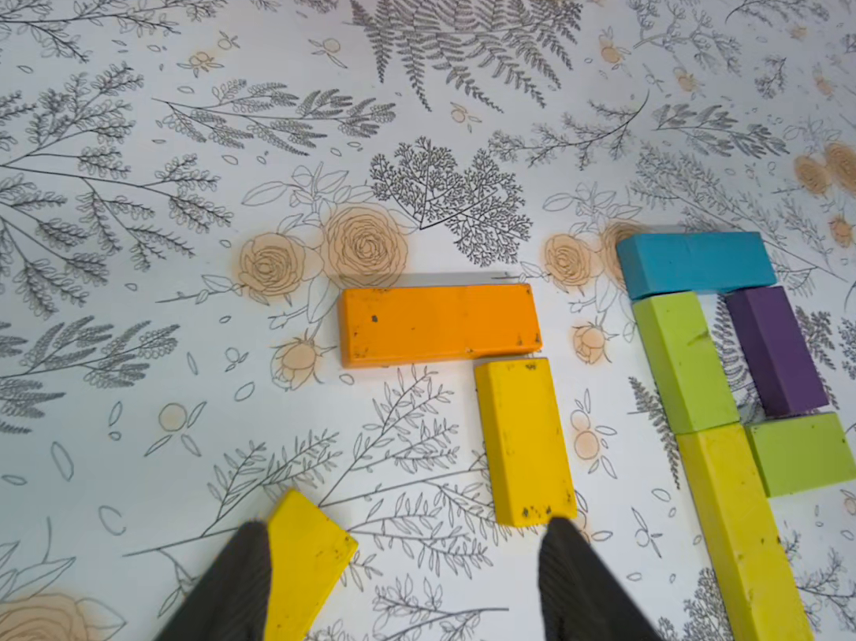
the teal block @ (694, 263) est. width - 0.031m
the purple block @ (774, 351) width estimate - 0.033m
the orange block @ (439, 324) vs the purple block @ (774, 351) nearer - the orange block
camera-to-lime block @ (686, 363) distance - 0.252m
camera depth of the slanted yellow block @ (309, 560) - 0.175m
